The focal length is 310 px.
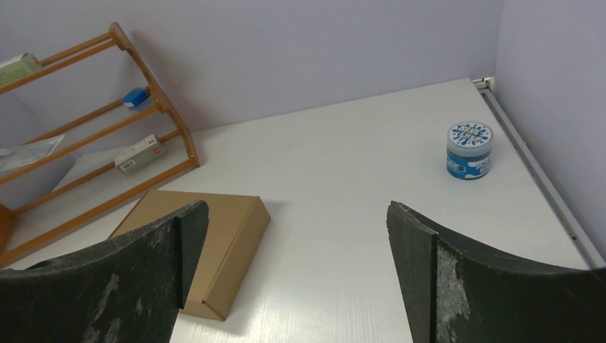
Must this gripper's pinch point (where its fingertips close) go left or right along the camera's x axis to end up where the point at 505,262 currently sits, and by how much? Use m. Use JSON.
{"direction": "right", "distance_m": 0.052}

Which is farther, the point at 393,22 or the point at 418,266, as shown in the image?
the point at 393,22

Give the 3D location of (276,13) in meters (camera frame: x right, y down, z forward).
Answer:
(-0.065, -0.318, 0.630)

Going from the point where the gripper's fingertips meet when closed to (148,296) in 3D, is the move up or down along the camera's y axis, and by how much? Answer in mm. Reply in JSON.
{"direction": "down", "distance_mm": 20}

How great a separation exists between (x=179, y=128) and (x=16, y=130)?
0.457 m

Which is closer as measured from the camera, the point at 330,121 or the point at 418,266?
the point at 418,266

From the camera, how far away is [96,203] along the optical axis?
0.727m

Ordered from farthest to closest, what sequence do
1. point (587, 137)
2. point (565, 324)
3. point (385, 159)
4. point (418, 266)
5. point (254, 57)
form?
point (254, 57), point (385, 159), point (587, 137), point (418, 266), point (565, 324)

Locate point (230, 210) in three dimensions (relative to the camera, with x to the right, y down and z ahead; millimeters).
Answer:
(-128, 66, 507)

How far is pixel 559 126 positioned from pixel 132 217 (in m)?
0.721

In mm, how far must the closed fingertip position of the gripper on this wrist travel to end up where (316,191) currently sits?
424

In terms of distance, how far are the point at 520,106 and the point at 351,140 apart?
0.318m

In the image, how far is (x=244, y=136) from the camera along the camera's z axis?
30.20 inches

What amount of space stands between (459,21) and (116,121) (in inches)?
30.02

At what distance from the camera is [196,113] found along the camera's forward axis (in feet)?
2.682

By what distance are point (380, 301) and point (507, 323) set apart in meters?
0.374

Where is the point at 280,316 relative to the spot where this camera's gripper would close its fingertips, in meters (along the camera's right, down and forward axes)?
(-0.033, 0.182, 0.274)

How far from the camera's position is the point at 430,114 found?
636mm

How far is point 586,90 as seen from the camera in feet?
1.277

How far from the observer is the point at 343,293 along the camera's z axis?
0.423 metres

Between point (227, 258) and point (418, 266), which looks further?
point (227, 258)

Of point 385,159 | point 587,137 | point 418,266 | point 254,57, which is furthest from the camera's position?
point 254,57

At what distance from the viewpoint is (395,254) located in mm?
133

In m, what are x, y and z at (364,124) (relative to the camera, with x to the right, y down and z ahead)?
(0.120, -0.098, 0.672)

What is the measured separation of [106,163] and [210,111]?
34.8cm

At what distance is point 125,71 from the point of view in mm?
754

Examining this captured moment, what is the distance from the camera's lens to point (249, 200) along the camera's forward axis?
1.679ft
